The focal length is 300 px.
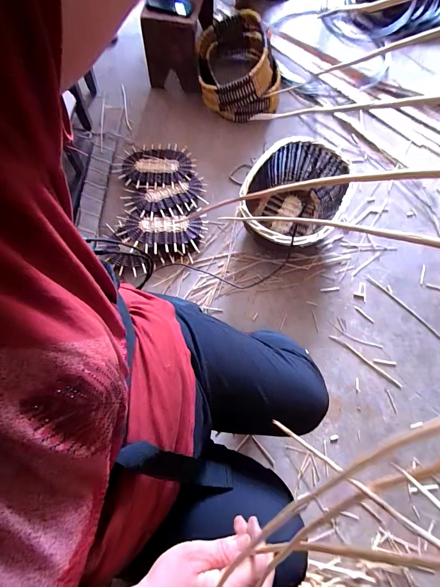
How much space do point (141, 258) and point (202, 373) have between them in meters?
0.650

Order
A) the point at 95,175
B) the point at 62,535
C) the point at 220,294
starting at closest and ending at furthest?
the point at 62,535, the point at 220,294, the point at 95,175

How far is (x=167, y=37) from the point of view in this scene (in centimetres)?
107.2

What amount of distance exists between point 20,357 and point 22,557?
0.107 metres

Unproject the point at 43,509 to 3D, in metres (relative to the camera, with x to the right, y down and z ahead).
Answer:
(-0.105, 0.128, 0.174)

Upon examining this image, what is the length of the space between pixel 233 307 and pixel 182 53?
3.130 ft

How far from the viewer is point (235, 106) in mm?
1216

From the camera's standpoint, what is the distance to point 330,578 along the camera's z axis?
31.39 inches

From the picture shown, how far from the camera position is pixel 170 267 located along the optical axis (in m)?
1.027

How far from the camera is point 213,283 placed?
101.4 centimetres

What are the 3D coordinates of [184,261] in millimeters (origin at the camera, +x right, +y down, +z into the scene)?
(-123, -112, 1033)

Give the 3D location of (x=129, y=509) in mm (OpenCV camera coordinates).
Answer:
(-96, 229, 317)

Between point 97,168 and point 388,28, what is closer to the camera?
point 97,168

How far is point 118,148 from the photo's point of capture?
3.907 feet

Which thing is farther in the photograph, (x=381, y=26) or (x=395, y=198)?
(x=381, y=26)

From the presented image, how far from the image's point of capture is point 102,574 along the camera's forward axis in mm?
296

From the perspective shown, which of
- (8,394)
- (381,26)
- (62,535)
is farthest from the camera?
(381,26)

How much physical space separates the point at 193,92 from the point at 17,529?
1.423 meters

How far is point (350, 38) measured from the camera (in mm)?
1437

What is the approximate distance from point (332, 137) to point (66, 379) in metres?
1.398

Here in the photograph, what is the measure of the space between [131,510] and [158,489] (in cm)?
3.9

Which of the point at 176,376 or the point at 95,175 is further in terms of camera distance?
the point at 95,175

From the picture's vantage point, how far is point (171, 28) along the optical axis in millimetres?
1046
